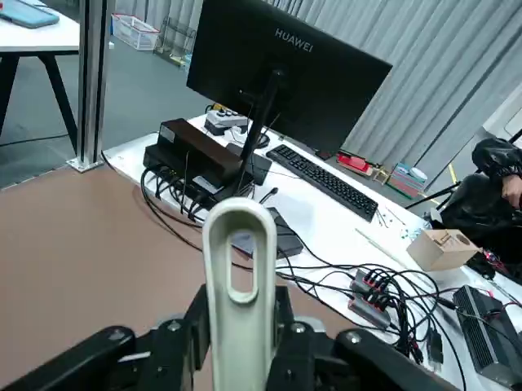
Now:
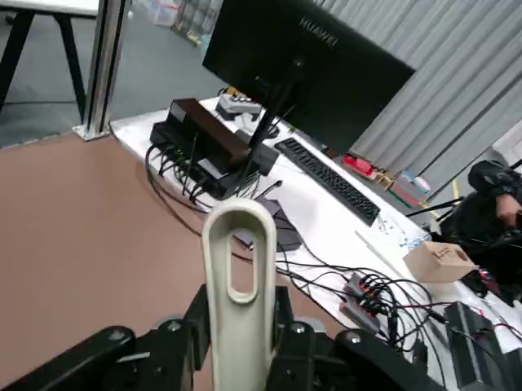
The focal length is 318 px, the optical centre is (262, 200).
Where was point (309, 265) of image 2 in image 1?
[313, 268]
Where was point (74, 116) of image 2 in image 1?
[68, 149]
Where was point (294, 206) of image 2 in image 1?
[291, 211]
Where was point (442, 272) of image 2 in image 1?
[446, 259]
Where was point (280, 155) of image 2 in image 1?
[273, 162]
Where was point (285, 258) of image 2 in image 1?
[288, 263]
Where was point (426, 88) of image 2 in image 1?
[409, 80]
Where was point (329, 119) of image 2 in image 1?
[315, 122]
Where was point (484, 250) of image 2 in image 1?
[486, 233]
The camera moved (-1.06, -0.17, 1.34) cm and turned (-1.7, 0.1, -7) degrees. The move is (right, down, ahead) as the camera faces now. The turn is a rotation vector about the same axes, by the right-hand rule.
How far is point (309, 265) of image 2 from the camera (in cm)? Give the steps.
Same point in image 1: (313, 268)
Lens distortion: small
Without the rotation = (313, 268) rotated by (1.7, -0.1, 7) degrees = (304, 264)
Disparity in x = 304 − 309 = -5 px, too small to triangulate
Depth ≈ 78.7 cm
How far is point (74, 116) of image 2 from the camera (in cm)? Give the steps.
Same point in image 1: (68, 149)
Lens distortion: small
Without the rotation = (68, 149) rotated by (1.7, -0.1, 7) degrees = (74, 116)
Disparity in x = 74 − 74 = 0 px, too small to triangulate
Depth ≈ 190.4 cm
